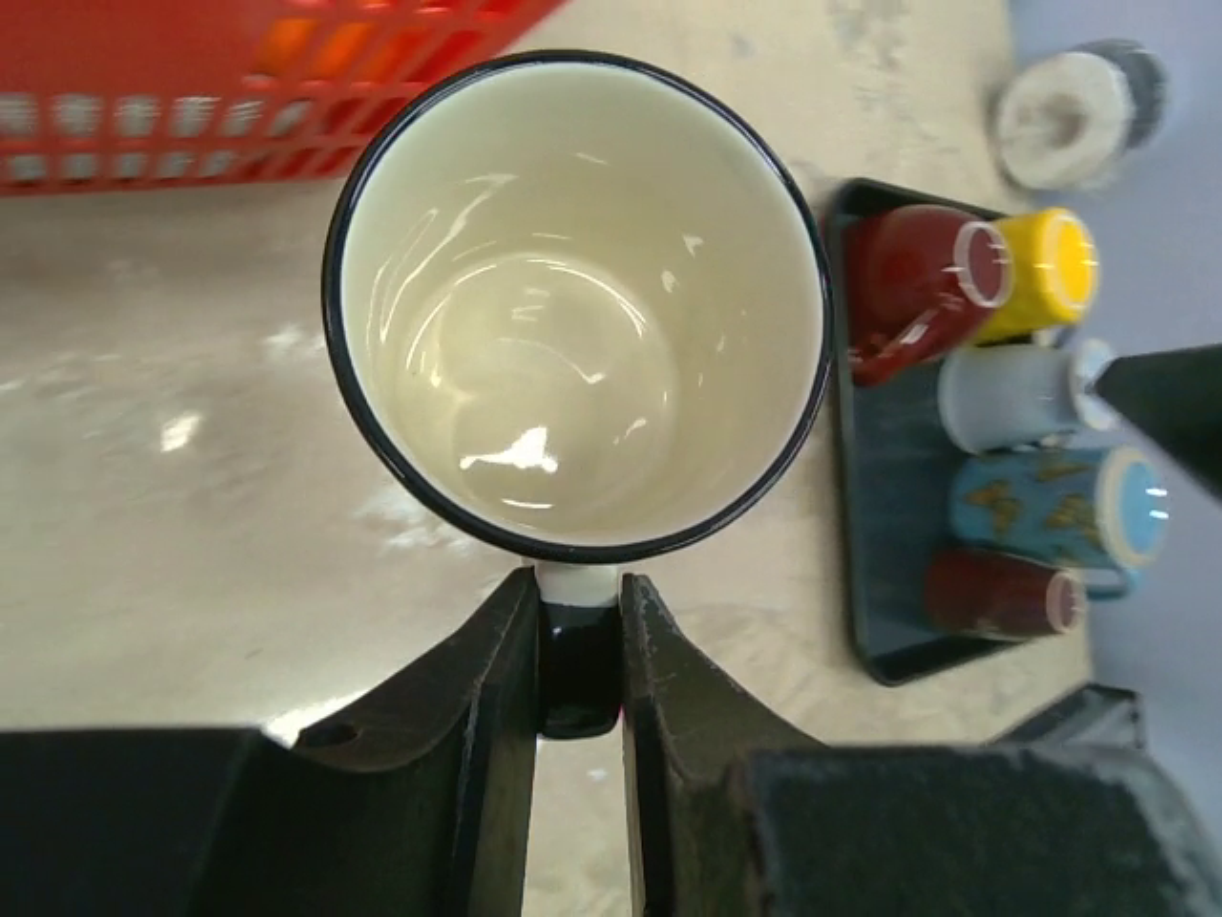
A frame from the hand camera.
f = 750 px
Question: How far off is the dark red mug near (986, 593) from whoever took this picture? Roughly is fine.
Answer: 52 cm from the camera.

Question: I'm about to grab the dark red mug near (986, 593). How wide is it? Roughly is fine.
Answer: Just about 6 cm.

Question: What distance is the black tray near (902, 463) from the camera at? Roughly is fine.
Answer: It's 54 cm away.

